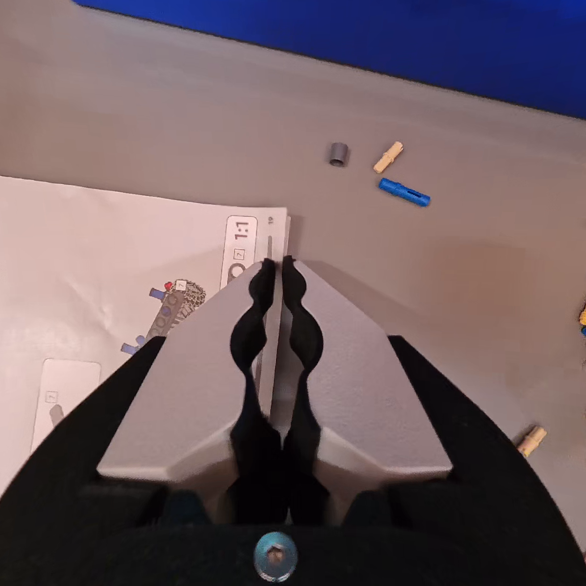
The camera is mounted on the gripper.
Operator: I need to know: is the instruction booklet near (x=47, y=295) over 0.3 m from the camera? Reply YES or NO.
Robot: NO.
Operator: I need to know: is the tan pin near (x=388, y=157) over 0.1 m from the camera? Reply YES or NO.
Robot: YES.
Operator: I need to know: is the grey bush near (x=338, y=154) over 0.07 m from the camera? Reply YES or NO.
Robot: YES.
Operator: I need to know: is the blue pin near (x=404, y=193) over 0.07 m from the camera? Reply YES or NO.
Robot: YES.
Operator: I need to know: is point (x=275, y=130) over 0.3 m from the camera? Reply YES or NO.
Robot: NO.
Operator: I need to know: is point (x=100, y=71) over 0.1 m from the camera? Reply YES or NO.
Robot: YES.
